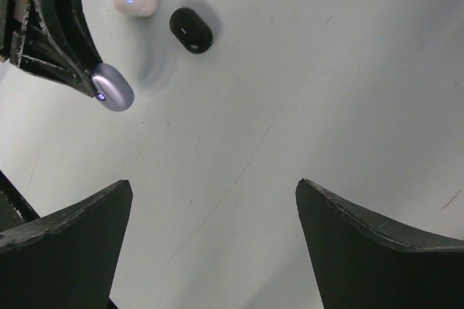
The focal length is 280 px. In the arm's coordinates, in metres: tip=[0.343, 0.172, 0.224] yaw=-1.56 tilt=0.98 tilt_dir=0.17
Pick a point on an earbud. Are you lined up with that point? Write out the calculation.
Earbud: pixel (141, 9)
Going straight down, the gripper lands at: (254, 178)
Gap right in the picture ≈ -0.145 m
Gap up in the picture ≈ 0.226 m
Picture right, in the arm's axes = (cos(yaw), sin(yaw)) = (cos(-1.56), sin(-1.56)) = (0.011, -1.000)
Picture up, in the arm's axes = (-sin(yaw), cos(yaw)) = (1.000, 0.011)
Move = gap right × picture right + gap up × picture up = -0.145 × (0.011, -1.000) + 0.226 × (1.000, 0.011) = (0.224, 0.147) m
New position = tip + move = (0.343, 0.172) + (0.224, 0.147) = (0.567, 0.319) m
Length of the move = √(0.224² + 0.147²) = 0.268 m
Lined up (within 0.02 m)? 0.268 ≥ 0.02, so no
